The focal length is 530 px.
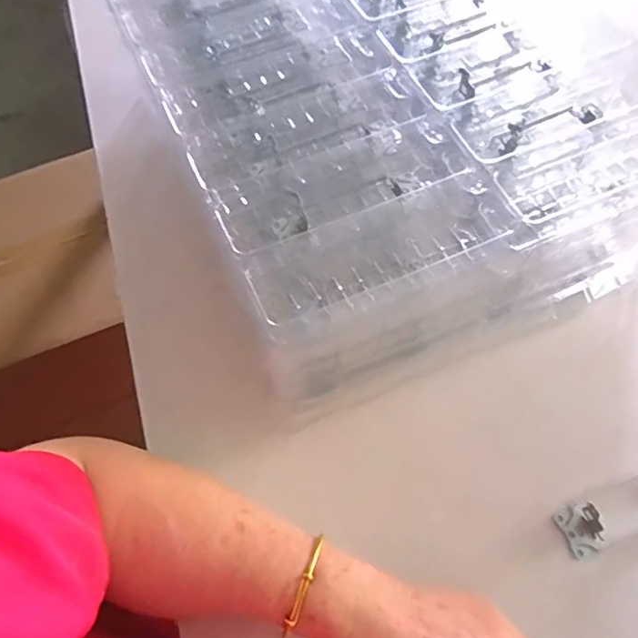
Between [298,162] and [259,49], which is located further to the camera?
[259,49]

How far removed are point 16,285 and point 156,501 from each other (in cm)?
60.9

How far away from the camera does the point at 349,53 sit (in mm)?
433

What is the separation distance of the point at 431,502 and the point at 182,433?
204 mm

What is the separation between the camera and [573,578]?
37.1 centimetres

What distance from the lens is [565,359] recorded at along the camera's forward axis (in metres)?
0.443

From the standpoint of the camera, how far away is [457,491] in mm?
392

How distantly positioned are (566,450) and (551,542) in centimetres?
6.9

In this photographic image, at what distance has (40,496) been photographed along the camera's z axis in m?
0.278

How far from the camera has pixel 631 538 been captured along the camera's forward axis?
0.379m

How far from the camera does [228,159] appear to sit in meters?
0.384

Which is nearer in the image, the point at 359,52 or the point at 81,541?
the point at 81,541

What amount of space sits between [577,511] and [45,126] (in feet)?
6.247

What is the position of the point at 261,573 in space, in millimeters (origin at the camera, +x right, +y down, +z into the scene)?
(-34, 152, 309)

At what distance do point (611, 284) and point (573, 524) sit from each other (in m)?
0.194

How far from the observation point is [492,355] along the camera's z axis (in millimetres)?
437

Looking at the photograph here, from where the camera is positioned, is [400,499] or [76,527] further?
[400,499]

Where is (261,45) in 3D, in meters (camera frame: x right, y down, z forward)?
(-0.047, -0.221, 0.438)

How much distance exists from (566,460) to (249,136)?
0.340 metres

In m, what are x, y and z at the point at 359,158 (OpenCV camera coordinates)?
(0.028, -0.114, 0.385)

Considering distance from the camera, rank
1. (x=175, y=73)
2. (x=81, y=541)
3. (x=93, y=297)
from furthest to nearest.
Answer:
(x=93, y=297), (x=175, y=73), (x=81, y=541)

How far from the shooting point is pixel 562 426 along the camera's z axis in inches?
16.30

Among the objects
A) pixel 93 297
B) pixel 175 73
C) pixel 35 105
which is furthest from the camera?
pixel 35 105
